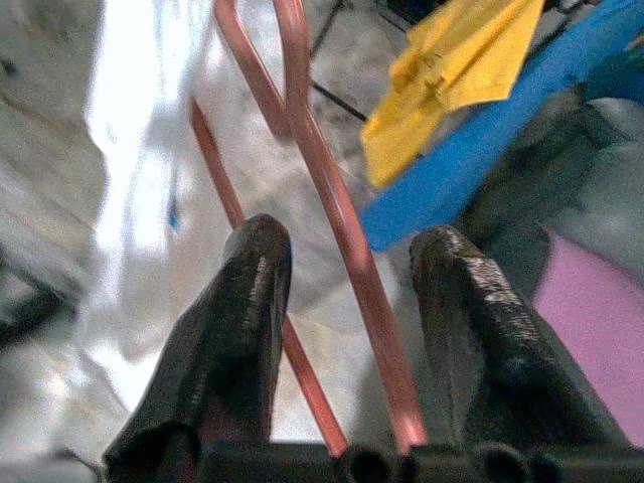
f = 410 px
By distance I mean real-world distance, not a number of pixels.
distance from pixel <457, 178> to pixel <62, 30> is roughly 101.2 cm
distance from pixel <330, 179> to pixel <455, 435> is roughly 6.5 cm
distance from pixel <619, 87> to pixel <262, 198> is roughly 82.4 cm
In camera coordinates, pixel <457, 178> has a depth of 77.4 cm.
